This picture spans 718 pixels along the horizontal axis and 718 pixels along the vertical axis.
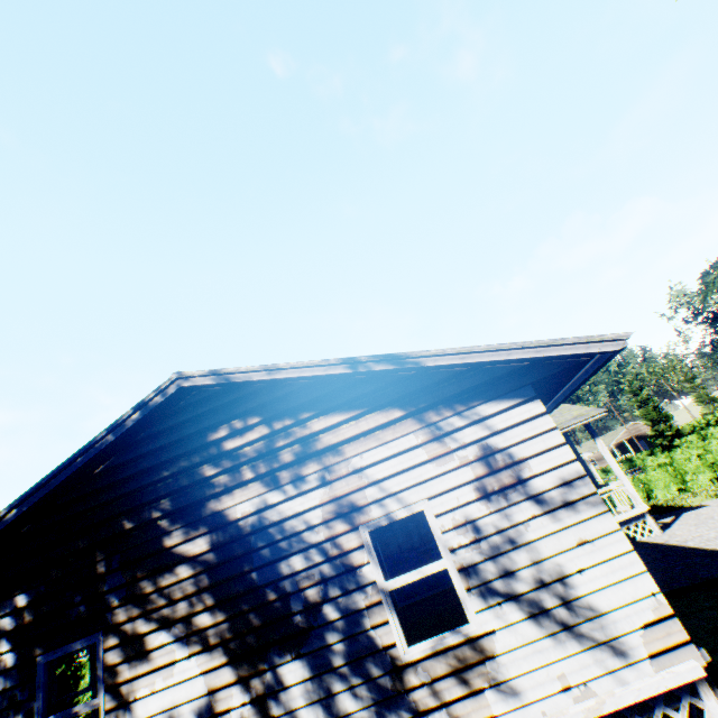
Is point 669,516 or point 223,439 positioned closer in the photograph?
point 223,439

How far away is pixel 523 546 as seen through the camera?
15.1 feet

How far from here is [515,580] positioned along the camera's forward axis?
4473 millimetres

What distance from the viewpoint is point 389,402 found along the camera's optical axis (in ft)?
18.6

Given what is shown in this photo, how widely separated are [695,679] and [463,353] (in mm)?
4288

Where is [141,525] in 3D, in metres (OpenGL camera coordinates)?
(-3.42, -2.62, -5.65)

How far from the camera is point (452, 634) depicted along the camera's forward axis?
14.5 feet

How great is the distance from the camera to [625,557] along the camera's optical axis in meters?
4.36

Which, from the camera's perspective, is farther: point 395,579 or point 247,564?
point 247,564

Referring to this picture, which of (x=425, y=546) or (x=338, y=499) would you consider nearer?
(x=338, y=499)

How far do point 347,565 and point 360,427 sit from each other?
6.21ft

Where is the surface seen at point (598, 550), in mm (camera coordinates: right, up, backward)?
(2961, -2364, -4438)

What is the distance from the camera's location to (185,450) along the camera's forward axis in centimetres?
602

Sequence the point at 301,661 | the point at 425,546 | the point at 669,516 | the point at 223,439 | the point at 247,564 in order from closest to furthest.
the point at 301,661 < the point at 247,564 < the point at 223,439 < the point at 425,546 < the point at 669,516

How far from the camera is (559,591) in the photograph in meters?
4.35

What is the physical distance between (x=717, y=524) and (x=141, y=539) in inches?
632

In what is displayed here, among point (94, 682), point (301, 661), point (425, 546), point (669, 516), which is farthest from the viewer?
point (669, 516)

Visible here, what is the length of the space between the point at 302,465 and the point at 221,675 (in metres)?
2.78

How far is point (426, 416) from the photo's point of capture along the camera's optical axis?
18.0 feet

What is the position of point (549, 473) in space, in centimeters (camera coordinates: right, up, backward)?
(258, -156, -487)

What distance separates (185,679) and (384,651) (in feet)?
8.78

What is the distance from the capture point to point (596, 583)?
431 centimetres

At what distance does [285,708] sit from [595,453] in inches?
3249
